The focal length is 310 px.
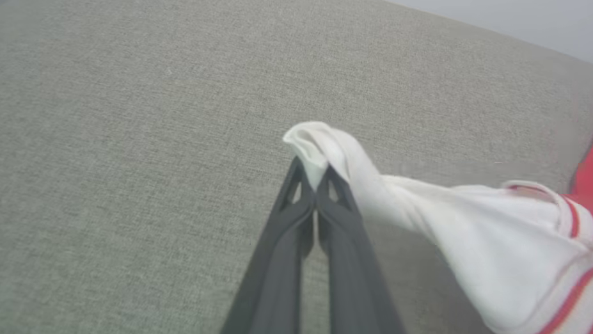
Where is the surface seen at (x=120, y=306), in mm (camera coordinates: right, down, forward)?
(-76, 60, 150)

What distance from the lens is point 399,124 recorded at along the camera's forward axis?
0.225 meters

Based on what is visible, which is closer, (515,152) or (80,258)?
(80,258)

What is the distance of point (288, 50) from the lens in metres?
0.267

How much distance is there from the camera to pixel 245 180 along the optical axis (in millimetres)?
186

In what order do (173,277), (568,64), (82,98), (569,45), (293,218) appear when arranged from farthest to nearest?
(569,45)
(568,64)
(82,98)
(173,277)
(293,218)

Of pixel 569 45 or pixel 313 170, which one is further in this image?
pixel 569 45

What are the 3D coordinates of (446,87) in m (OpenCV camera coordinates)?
(0.133, -0.070, 0.260)

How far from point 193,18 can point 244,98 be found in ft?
0.387

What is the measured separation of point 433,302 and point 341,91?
6.12 inches

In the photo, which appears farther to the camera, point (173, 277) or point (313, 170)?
point (173, 277)

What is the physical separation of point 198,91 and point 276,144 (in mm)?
72

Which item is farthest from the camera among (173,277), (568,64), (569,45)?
(569,45)

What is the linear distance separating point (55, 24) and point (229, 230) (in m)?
0.243

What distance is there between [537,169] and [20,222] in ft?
1.039

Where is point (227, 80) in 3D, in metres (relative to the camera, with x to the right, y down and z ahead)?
(-0.051, -0.064, 0.234)

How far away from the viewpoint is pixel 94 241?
0.164m

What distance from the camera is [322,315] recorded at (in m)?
0.153

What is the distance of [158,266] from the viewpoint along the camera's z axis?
15.9 cm

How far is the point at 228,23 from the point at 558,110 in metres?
0.318

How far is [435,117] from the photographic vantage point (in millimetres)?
234

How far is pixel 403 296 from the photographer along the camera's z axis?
0.533 feet

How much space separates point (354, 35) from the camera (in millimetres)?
299
